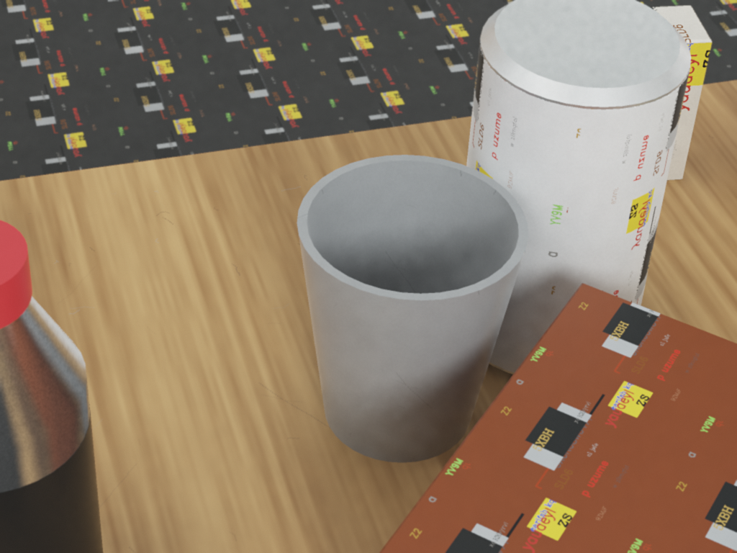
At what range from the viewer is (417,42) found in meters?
2.432

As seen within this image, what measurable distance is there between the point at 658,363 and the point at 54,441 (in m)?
0.178

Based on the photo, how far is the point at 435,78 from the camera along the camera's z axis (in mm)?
2362

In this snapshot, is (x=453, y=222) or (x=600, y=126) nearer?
(x=600, y=126)

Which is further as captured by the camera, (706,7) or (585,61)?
(706,7)

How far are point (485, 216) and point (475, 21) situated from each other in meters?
2.003

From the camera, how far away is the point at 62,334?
0.417 meters

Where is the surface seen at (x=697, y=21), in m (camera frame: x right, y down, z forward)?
(0.126, -0.098, 0.624)

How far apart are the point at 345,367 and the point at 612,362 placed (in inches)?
3.34

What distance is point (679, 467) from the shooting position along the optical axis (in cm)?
44.4

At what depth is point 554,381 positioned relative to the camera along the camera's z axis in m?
0.468

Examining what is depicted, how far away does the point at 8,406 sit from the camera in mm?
396

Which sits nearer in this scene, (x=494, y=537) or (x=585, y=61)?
(x=494, y=537)

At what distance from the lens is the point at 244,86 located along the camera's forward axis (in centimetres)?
232.3

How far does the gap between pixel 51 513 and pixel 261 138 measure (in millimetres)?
1826

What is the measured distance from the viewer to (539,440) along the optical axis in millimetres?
450

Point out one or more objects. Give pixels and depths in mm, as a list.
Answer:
- can (576, 147): 496 mm

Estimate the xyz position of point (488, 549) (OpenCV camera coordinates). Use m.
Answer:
(0.031, 0.070, 0.419)
